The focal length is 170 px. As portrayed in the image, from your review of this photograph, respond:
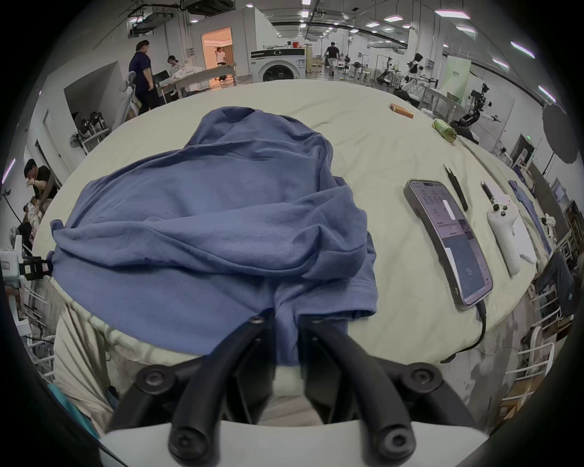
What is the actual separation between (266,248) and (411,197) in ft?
0.60

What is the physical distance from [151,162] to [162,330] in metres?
0.33

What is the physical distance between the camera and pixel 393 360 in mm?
99

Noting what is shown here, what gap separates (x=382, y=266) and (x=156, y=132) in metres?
0.65

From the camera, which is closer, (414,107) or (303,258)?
(303,258)

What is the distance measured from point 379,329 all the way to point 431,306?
60mm

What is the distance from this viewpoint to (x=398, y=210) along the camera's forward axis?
17.3 centimetres

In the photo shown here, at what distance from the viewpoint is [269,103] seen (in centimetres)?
39.2

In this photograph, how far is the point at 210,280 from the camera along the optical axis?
7.07 inches

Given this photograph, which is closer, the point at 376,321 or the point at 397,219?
the point at 376,321

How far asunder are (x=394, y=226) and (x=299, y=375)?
179 mm

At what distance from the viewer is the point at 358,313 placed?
0.15 meters

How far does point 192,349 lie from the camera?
0.14 m

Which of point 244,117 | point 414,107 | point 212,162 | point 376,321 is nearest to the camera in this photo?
point 376,321

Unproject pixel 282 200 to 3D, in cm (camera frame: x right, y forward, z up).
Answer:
(-1.2, 22.8, 4.4)

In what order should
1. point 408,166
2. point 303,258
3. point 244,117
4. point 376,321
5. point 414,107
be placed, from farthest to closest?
point 414,107
point 244,117
point 408,166
point 303,258
point 376,321

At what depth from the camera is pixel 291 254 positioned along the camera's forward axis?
6.43 inches

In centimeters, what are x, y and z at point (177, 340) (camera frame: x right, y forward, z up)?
(-13.0, 14.3, -12.0)

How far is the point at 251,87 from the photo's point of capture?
2.001 feet

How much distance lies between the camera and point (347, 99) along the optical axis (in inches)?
17.51

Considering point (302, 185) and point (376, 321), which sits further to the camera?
point (302, 185)

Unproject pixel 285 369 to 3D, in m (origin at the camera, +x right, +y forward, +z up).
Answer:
(-0.007, 0.139, -0.136)

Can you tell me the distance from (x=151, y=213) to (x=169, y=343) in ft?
0.65
